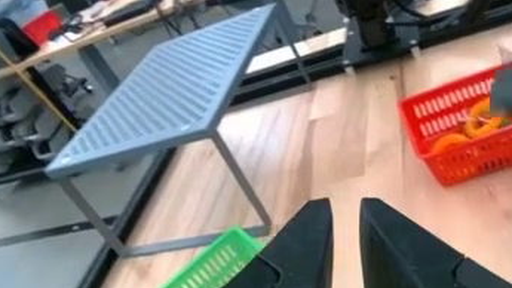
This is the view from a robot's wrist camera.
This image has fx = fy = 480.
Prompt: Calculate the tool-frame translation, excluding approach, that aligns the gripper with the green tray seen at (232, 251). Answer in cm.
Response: left by 8.4, down by 22.0

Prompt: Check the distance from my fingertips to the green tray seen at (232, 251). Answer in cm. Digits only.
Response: 40.2

